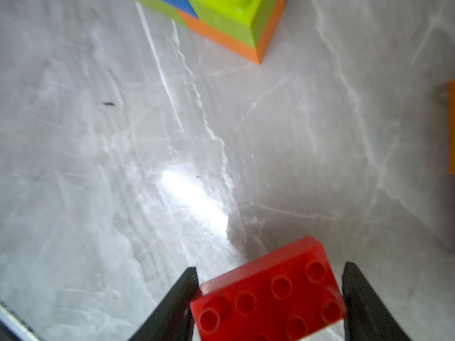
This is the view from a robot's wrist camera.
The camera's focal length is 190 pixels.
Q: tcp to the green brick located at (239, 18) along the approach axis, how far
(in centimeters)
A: 3 centimetres
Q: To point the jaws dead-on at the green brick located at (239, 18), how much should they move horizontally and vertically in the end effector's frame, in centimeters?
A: 1 centimetre left / 10 centimetres up
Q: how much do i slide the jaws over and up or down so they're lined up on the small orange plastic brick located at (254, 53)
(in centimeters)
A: 0 centimetres left / 9 centimetres up
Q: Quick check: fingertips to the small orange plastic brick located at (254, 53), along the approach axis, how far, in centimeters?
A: 5 centimetres
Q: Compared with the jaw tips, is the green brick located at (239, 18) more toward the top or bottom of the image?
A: top
